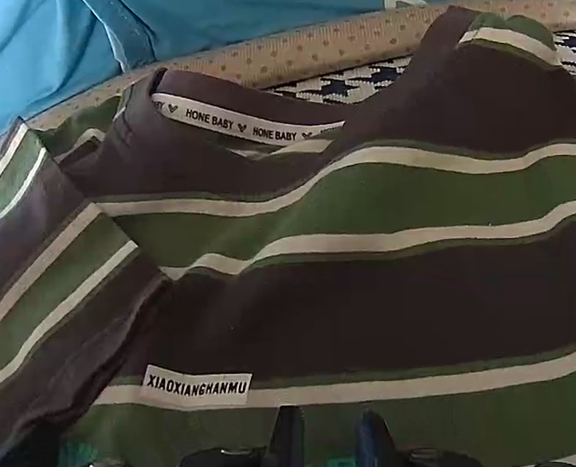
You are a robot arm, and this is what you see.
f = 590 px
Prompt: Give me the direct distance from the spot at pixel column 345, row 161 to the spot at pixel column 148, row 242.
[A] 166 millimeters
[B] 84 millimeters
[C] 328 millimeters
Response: [B]

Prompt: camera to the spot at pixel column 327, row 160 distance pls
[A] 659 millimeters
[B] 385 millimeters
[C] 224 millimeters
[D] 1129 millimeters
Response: [C]

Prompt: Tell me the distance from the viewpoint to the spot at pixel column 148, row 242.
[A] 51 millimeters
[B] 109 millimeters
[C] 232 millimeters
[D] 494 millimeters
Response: [C]

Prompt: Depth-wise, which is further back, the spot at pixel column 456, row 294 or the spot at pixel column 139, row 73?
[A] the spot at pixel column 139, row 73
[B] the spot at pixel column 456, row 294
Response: [A]

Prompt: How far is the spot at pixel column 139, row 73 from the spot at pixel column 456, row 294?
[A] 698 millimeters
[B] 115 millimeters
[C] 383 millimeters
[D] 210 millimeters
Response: [D]

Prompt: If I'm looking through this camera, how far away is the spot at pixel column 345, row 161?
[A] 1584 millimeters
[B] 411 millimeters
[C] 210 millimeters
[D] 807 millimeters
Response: [C]

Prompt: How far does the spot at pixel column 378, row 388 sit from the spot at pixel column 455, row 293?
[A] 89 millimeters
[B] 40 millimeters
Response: [B]

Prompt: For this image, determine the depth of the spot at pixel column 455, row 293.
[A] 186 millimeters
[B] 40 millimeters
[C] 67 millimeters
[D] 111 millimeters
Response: [A]

